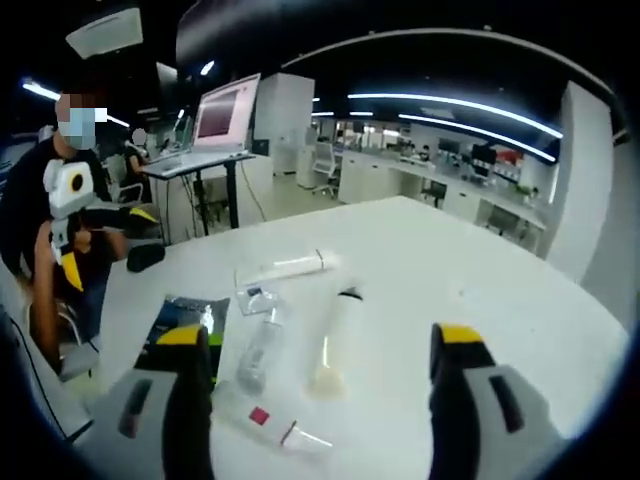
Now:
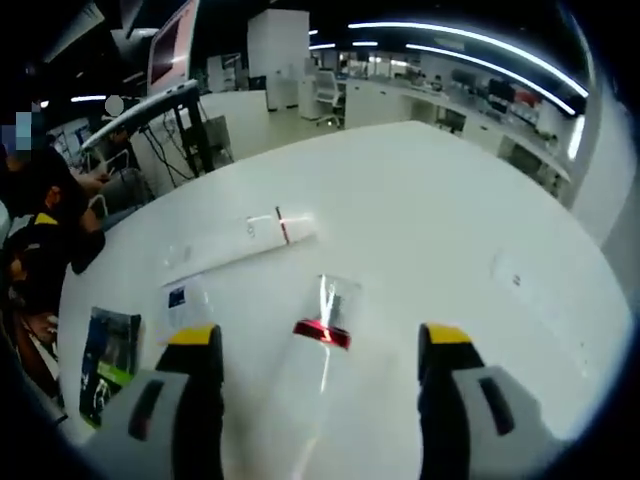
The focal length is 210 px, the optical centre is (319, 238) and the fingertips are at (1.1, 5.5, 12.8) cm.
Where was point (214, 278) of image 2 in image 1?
[276, 285]
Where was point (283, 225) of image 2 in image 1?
[321, 258]
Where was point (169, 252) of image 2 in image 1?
[240, 268]
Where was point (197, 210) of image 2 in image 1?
[256, 245]
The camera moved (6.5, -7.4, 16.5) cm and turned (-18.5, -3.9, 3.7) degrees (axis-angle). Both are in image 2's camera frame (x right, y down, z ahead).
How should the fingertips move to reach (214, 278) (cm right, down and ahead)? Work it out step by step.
Match in image 1: (276, 285)
Lens distortion: too large to triangulate
Estimated depth ≈ 18.9 cm
Right of the camera ≈ -10.5 cm
Down from the camera ≈ 4.0 cm
Offset = (right, down, depth) - fingertips = (-10.5, 4.0, 18.9) - (1.1, 5.5, 12.8) = (-11.6, -1.5, 6.1) cm
Is that point where the fingertips would close? no
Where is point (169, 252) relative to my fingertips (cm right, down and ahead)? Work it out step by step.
Match in image 1: (240, 268)
Lens distortion: too large to triangulate
Estimated depth ≈ 21.2 cm
Right of the camera ≈ -18.5 cm
Down from the camera ≈ 1.8 cm
Offset = (right, down, depth) - fingertips = (-18.5, 1.8, 21.2) - (1.1, 5.5, 12.8) = (-19.6, -3.7, 8.4) cm
Is that point where the fingertips would close? no
